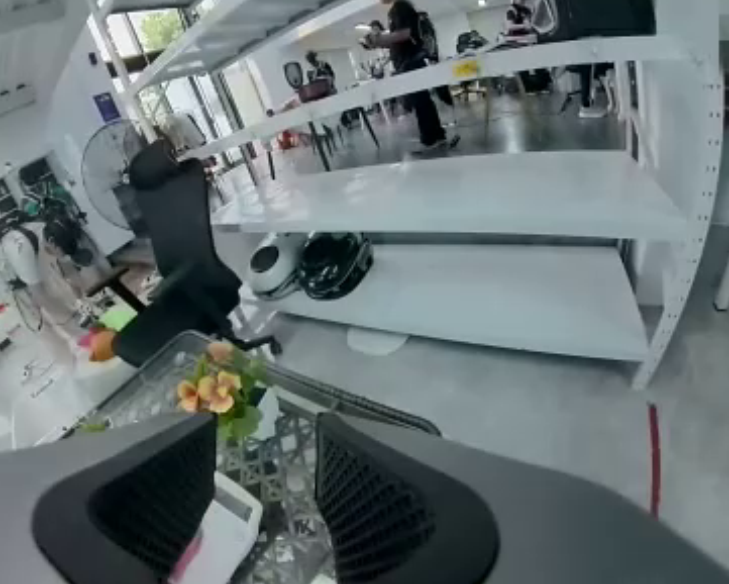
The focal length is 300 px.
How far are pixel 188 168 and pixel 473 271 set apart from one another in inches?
50.69

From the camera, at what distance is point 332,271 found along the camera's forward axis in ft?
4.652

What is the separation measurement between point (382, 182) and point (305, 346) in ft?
2.759

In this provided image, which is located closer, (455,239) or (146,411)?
(146,411)

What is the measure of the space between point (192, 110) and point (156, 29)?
5.277 ft

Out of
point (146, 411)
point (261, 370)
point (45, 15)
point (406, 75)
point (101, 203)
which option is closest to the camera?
point (261, 370)

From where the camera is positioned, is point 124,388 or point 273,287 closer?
point 124,388

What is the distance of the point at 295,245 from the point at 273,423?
122.3 centimetres

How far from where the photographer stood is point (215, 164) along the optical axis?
4.503 meters

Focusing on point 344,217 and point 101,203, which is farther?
point 101,203

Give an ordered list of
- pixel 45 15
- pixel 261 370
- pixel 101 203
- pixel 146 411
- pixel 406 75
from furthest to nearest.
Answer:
pixel 101 203
pixel 45 15
pixel 406 75
pixel 146 411
pixel 261 370

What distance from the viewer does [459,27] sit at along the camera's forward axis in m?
4.602

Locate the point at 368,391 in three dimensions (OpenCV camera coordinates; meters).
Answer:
(0.026, 0.398, 1.237)

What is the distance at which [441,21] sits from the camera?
4605 millimetres

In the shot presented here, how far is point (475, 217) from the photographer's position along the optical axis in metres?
0.889

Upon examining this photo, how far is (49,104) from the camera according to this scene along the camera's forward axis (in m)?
2.064

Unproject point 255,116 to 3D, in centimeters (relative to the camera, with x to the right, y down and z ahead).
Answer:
(-205.9, -361.6, 531.5)

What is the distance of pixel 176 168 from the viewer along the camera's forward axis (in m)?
0.992

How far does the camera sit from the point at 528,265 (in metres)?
1.343

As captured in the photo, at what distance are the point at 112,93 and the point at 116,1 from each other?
3693 mm

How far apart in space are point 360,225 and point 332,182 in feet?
1.620

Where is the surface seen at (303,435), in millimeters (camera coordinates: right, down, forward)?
(-79, 211, 423)

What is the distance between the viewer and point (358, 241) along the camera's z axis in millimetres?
1470
